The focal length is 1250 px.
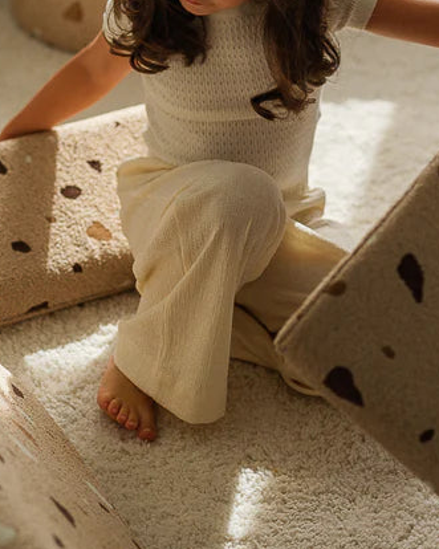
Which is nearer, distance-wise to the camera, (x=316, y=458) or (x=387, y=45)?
(x=316, y=458)

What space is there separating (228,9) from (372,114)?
625 millimetres

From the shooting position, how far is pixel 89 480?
124 cm

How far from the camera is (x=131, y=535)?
3.94 feet

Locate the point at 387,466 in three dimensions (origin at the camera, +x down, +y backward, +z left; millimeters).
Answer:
(201, -1334, -178)

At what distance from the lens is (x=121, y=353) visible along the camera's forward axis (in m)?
1.39

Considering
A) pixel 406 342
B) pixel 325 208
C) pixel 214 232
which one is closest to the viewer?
pixel 406 342

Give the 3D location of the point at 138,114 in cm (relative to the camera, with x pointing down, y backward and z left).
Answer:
(-21, -163, 11)

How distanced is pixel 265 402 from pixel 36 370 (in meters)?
0.27

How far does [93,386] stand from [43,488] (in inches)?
17.2

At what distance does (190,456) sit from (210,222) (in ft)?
0.83

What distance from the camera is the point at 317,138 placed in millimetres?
1819

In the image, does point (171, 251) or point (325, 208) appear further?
point (325, 208)

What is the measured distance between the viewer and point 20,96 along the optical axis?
6.28ft

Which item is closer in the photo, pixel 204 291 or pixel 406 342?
pixel 406 342

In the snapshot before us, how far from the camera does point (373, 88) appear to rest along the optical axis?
1.95 meters

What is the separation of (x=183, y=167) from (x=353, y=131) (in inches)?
21.5

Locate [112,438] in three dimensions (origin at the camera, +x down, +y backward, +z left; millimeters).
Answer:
(176, -1367, 116)

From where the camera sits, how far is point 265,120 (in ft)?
4.49

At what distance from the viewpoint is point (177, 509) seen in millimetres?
1289

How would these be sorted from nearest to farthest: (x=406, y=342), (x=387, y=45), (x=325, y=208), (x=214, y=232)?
(x=406, y=342)
(x=214, y=232)
(x=325, y=208)
(x=387, y=45)

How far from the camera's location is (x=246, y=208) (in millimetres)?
1304

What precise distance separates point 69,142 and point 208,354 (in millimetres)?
390
